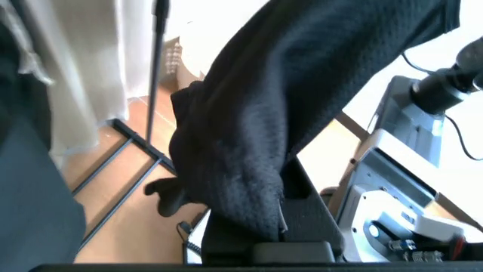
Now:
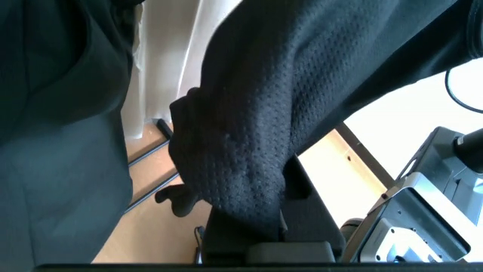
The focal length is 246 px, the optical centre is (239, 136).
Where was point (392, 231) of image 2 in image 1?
[364, 197]
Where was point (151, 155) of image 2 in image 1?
[114, 159]
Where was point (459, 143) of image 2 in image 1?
[415, 88]
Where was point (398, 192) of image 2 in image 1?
[364, 154]
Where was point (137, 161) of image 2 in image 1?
[100, 169]
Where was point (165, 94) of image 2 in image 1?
[111, 92]
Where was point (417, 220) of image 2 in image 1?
[386, 177]
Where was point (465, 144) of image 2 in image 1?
[420, 89]
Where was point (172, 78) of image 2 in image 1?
[113, 73]
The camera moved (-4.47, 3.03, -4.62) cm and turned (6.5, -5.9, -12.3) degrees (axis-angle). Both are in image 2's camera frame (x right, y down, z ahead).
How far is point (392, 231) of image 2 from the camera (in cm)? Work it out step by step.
Match in image 1: (364, 197)
Lens distortion: small
Without the rotation = (364, 197) rotated by (-6.5, 5.9, 12.3) degrees = (383, 263)
Parallax in y = 263 - 231 = 32 px
Pixels from centre = 263 - 136 = 127 px
Depth = (focal length × move down - pixels from centre × move ahead) / parallax = (246 × 3.03 - 127 × (-4.62)) / 32 = (745.38 - (-586.74)) / 32 = 1332.12 / 32 = 41.6 cm
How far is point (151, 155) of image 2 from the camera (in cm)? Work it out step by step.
Match in image 1: (114, 159)
Lens distortion: small
Without the rotation = (114, 159) rotated by (-6.5, 5.9, 12.3) degrees = (138, 162)
Parallax in x = 138 - 151 = -13 px
Pixels from centre = 138 - 239 = -101 px
Depth = (focal length × move right - pixels from centre × move ahead) / parallax = (246 × (-4.47) - (-101) × (-4.62)) / (-13) = (-1099.62 - 466.62) / (-13) = -1566.24 / (-13) = 120.5 cm
